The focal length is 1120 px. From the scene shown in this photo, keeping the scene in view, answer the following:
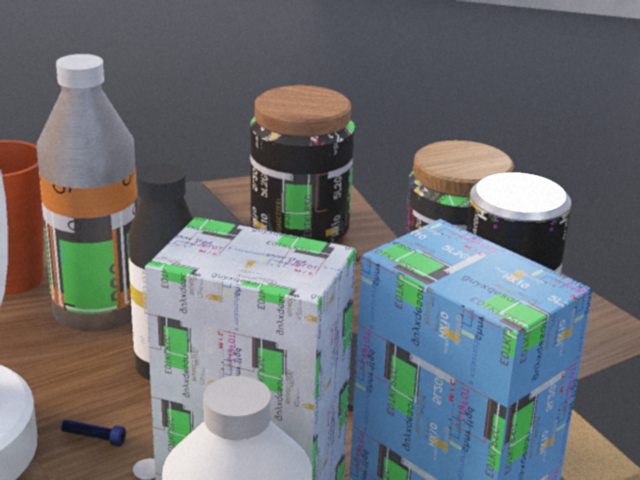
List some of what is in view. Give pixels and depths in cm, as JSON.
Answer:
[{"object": "bottle", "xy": [87, 200], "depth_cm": 74.9}, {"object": "coin", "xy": [144, 469], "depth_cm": 66.5}]

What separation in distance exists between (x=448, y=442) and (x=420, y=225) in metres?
0.305

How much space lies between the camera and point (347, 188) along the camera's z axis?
908 millimetres

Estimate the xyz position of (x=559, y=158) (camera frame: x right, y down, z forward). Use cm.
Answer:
(62.7, -21.3, 293.1)

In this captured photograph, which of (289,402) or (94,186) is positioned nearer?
(289,402)

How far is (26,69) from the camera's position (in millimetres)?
3398

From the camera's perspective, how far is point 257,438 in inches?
19.68

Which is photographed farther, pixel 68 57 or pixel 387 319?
pixel 68 57

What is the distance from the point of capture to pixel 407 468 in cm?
59.2

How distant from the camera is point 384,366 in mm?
580

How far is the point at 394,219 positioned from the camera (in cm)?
259.3

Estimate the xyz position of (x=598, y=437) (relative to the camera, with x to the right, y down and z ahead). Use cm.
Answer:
(16.3, 11.5, 65.3)

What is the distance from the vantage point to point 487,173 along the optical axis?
825mm

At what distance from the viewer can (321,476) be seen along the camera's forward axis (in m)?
0.594

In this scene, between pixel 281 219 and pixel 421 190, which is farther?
pixel 281 219

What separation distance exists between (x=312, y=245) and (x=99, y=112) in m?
0.235

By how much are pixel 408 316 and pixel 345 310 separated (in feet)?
0.126

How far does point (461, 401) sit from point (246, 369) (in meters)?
0.107
